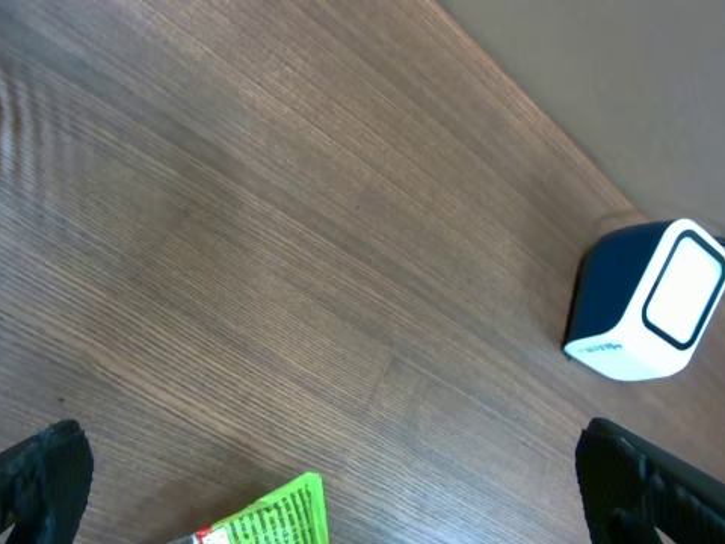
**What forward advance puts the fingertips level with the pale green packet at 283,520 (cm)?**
About 10.4 centimeters.

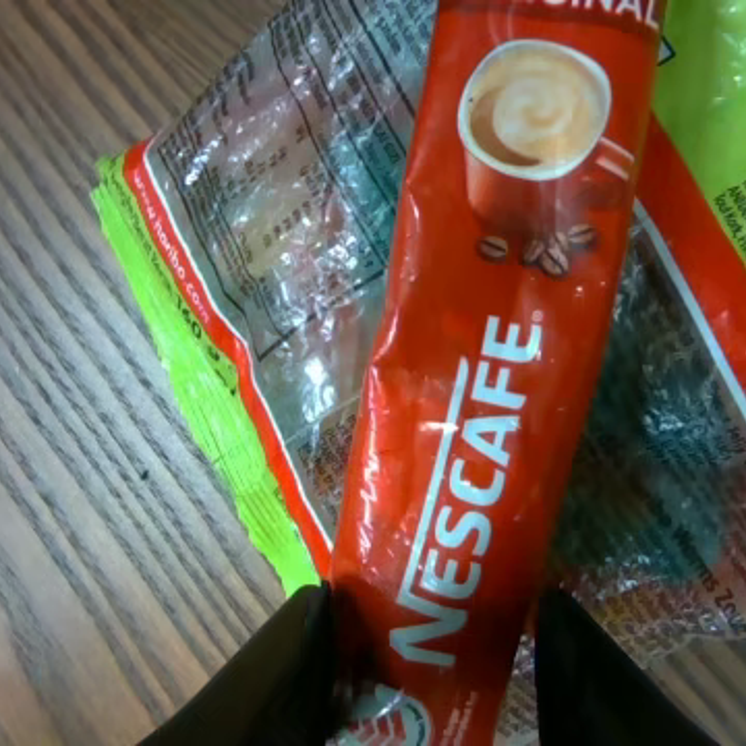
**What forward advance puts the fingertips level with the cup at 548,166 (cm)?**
About 1.4 centimeters.

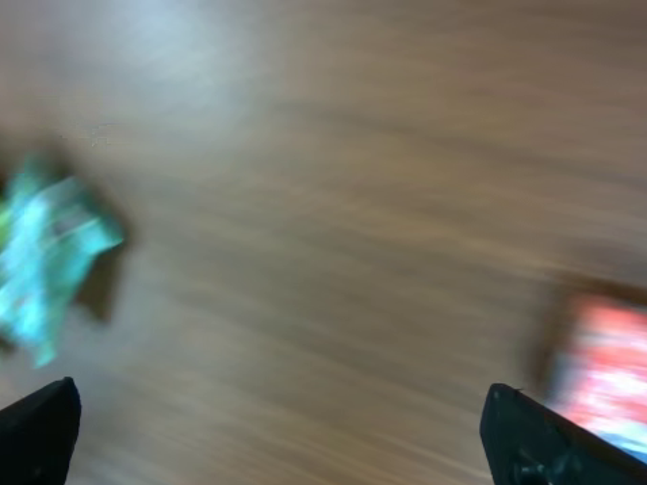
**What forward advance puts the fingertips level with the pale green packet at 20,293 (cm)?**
About 17.9 centimeters.

